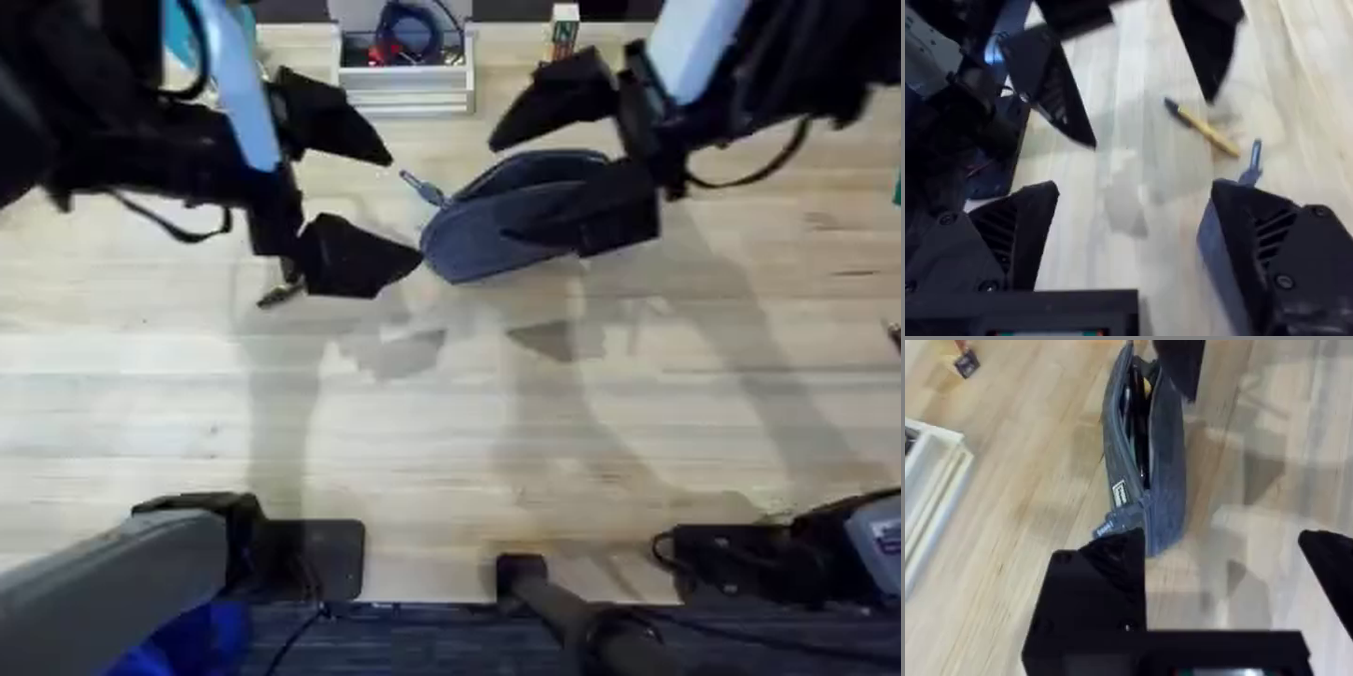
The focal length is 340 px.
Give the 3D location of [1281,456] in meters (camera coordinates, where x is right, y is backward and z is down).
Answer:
(0.186, -0.405, -0.063)

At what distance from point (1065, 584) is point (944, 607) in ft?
0.972

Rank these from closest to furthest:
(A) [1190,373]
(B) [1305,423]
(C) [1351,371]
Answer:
1. (A) [1190,373]
2. (B) [1305,423]
3. (C) [1351,371]

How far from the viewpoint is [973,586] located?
362 mm

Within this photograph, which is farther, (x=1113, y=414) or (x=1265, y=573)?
(x=1265, y=573)

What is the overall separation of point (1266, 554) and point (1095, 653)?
1.046 ft

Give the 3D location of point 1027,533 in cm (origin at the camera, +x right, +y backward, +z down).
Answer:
(-11.1, -37.9, 2.8)

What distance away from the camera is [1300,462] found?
0.402 m

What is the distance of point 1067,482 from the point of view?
39.8 centimetres

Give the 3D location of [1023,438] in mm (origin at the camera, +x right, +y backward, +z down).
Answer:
(-126, -417, -83)

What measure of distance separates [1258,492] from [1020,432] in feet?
0.961

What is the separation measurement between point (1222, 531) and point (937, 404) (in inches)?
14.92

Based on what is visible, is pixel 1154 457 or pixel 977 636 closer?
pixel 1154 457

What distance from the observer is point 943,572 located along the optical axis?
36.6cm

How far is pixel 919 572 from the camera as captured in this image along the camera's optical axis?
1.199ft

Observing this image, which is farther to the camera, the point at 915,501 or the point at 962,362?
the point at 962,362

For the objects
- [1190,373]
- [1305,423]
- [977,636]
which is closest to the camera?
[1190,373]

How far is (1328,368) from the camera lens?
449mm

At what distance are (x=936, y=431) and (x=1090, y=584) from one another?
0.335m

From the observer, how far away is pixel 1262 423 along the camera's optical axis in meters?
0.421

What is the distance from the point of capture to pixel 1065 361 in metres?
0.454

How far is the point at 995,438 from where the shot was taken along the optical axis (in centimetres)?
41.7

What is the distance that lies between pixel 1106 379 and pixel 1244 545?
0.888ft
